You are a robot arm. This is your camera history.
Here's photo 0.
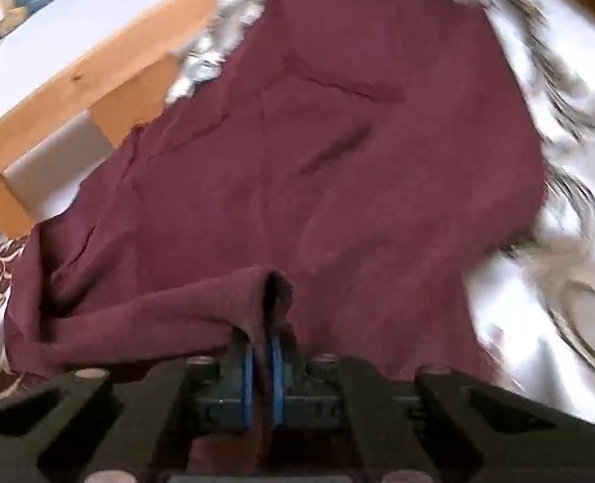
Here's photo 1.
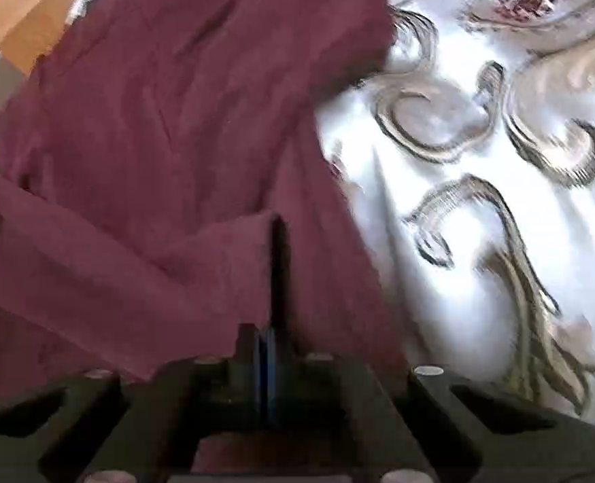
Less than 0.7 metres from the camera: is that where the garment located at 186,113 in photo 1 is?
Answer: yes
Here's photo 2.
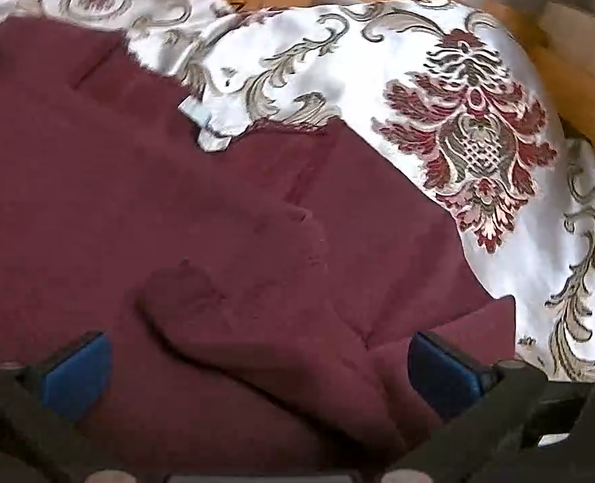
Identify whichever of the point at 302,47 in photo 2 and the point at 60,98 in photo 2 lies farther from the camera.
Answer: the point at 302,47 in photo 2
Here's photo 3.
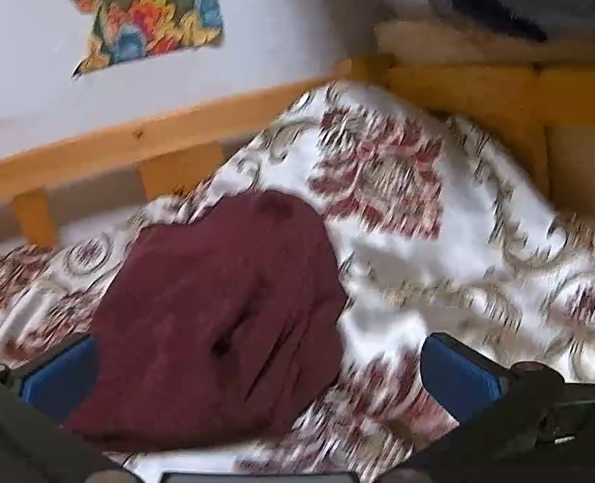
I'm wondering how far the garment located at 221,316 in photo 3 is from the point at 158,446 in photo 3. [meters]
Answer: 0.121 metres
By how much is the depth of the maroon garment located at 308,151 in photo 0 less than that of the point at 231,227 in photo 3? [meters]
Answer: 0.204 metres
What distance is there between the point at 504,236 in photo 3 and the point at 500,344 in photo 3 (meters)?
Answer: 0.166 metres
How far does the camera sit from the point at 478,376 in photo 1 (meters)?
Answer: 0.117 metres
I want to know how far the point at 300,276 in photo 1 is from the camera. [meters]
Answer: 0.181 metres
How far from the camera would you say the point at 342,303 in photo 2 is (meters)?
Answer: 0.222 metres
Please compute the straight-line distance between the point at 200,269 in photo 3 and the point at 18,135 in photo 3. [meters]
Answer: 0.426 metres
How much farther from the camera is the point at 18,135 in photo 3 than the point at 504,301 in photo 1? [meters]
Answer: 0.560 metres
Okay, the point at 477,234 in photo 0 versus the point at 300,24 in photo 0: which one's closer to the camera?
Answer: the point at 477,234 in photo 0
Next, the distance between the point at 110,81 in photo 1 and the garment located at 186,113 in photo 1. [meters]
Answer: 0.115 metres
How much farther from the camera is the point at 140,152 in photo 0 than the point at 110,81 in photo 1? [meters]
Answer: 0.102 metres
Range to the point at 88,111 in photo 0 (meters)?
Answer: 0.548 metres
